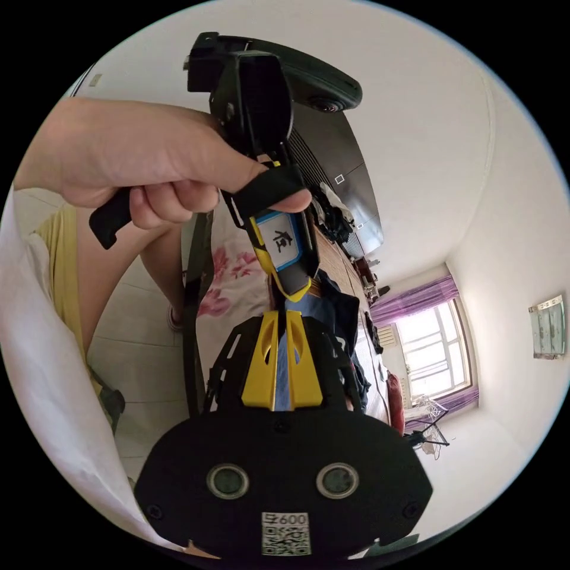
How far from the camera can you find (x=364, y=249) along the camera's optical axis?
272.7 centimetres

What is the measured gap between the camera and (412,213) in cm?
201.0

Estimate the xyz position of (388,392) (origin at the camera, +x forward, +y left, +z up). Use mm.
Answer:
(1575, -1205, -1179)

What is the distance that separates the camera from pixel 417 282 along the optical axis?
4.31 metres

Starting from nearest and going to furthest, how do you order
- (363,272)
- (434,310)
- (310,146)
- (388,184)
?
(310,146)
(388,184)
(363,272)
(434,310)

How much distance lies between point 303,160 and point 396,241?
2.42m

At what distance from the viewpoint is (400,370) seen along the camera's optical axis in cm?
415.0

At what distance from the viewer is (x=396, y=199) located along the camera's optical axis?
1777 mm

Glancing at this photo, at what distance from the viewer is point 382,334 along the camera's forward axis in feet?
15.25

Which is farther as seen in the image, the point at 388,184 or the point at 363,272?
the point at 363,272

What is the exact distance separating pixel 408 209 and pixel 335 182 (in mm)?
1403

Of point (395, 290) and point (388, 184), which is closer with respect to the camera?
point (388, 184)

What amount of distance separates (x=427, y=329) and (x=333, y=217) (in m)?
5.26

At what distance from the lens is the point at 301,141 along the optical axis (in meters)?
1.06

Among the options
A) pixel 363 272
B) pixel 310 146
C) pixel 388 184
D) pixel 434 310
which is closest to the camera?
pixel 310 146

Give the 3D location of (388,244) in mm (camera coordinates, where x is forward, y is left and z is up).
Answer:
(2760, -1910, 904)

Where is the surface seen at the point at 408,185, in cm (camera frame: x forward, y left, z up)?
(154.8, -155.5, 136.2)

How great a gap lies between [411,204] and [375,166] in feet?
3.24

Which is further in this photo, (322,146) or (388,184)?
(388,184)

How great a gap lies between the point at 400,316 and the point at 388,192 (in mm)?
3985

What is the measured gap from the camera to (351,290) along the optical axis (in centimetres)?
161.4

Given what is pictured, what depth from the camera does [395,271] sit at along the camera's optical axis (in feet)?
12.90

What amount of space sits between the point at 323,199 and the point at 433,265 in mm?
4940
